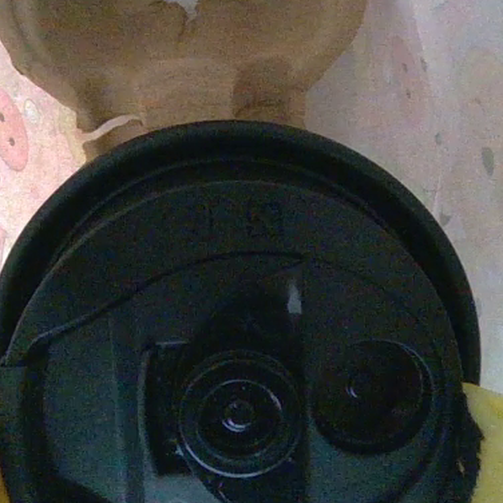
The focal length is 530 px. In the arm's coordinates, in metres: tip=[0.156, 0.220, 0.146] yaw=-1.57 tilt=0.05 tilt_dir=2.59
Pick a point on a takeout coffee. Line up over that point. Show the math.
Takeout coffee: pixel (230, 282)
Where the gripper would land: (232, 415)
Offset right in the image ≈ 0.000 m
Offset up in the image ≈ 0.029 m
Image right, in the arm's axes = (cos(yaw), sin(yaw)) = (cos(-1.57), sin(-1.57)) = (0.001, -1.000)
Image up, in the arm's axes = (-sin(yaw), cos(yaw)) = (1.000, 0.001)
Move = offset right * image right + offset up * image up = 0.000 * (0.001, -1.000) + 0.029 * (1.000, 0.001) = (0.029, 0.000) m
Target = tip + move = (0.156, 0.220) + (0.029, 0.000) = (0.185, 0.220) m
Length of the move = sqrt(0.029^2 + 0.000^2) = 0.029 m
Lined up before moving (within 0.02 m)? 0.029 >= 0.02, so no
